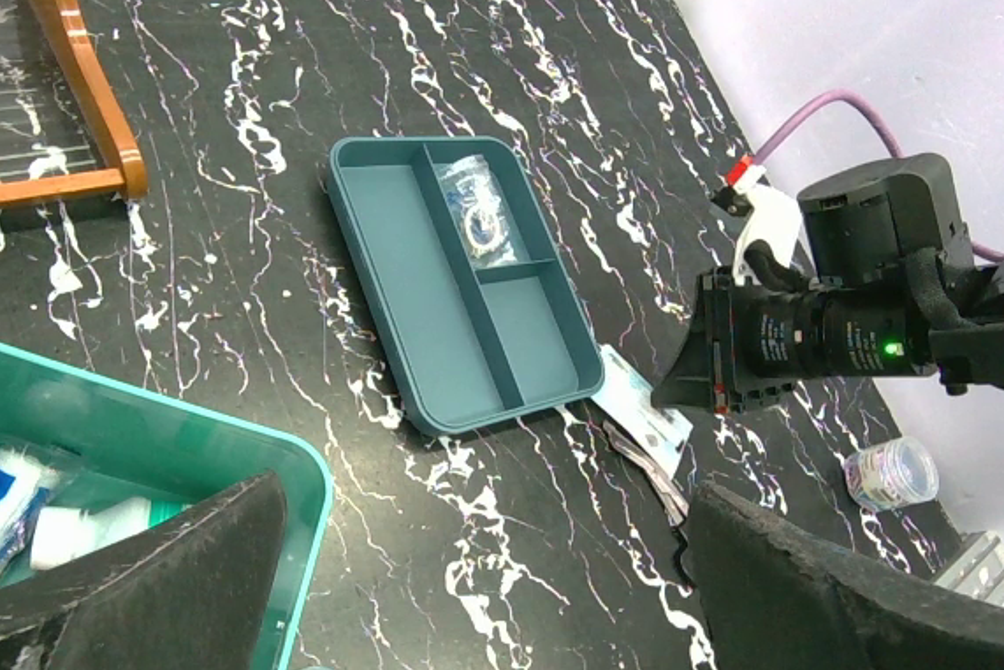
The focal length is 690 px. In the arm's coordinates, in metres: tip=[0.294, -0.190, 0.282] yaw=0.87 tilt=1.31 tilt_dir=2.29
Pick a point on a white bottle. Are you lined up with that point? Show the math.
White bottle: pixel (67, 533)
Spot straight below the gripper: (305, 582)
Error right in the image ≈ -0.087 m
Error up in the image ≈ 0.026 m
Image right, in the arm's axes = (cos(yaw), sin(yaw)) = (cos(0.87), sin(0.87)) = (0.645, 0.764)
Image up, in the arm's axes = (-sin(yaw), cos(yaw)) = (-0.764, 0.645)
Move = error right × image right + error up × image up = -0.087 × (0.645, 0.764) + 0.026 × (-0.764, 0.645) = (-0.076, -0.050) m
Goal = tip + move = (0.294, -0.190) + (-0.076, -0.050) = (0.218, -0.240) m
Distance to move = √((-0.076)² + (-0.050)²) = 0.091 m
Lined up (within 0.02 m)? 0.091 ≥ 0.02, so no
